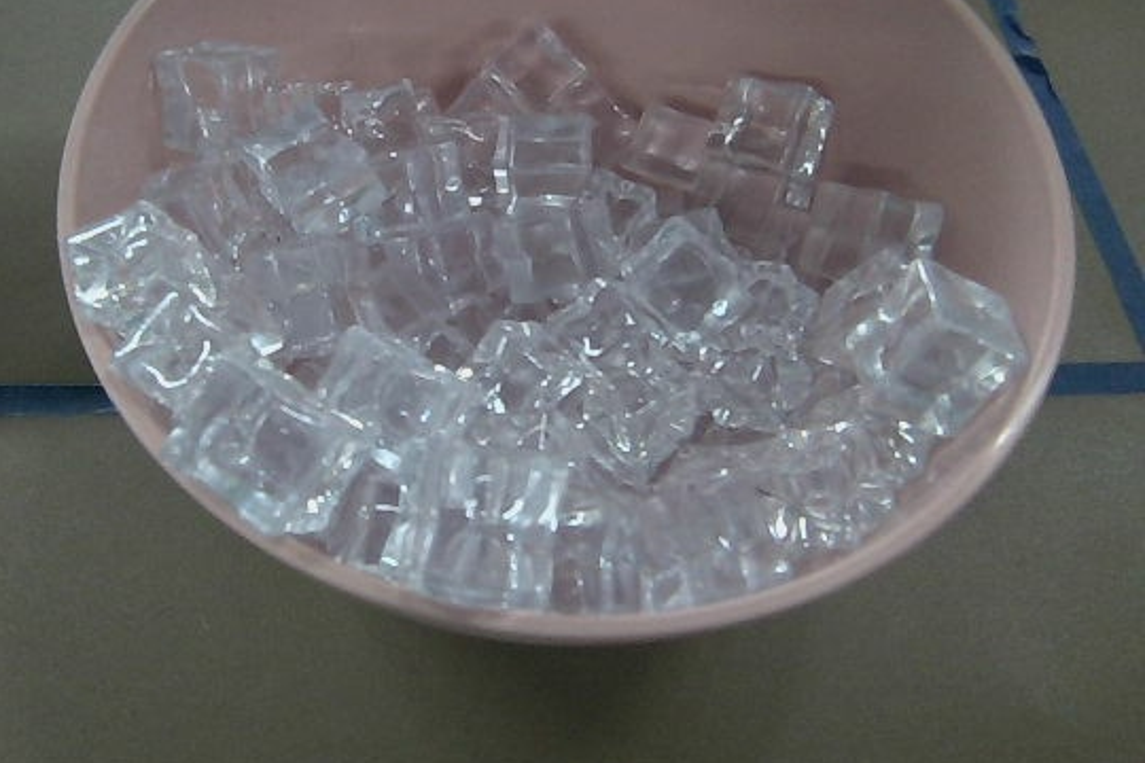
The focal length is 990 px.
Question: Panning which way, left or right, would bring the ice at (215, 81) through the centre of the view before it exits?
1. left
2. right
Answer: 1.

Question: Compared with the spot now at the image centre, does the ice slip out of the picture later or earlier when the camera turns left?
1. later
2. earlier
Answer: 1.

